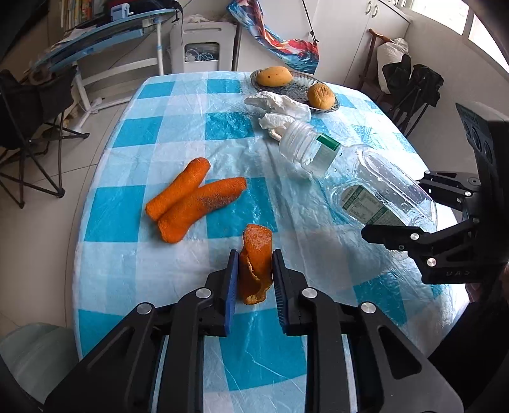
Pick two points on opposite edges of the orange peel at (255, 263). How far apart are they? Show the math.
Real size ≈ 5.2 cm
Edge pixels: (254, 304), (257, 224)
Size in the image = √((257 - 254)² + (304 - 224)²) = 80 px
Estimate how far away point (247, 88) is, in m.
0.27
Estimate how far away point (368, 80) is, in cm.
96.8
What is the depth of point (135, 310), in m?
0.06
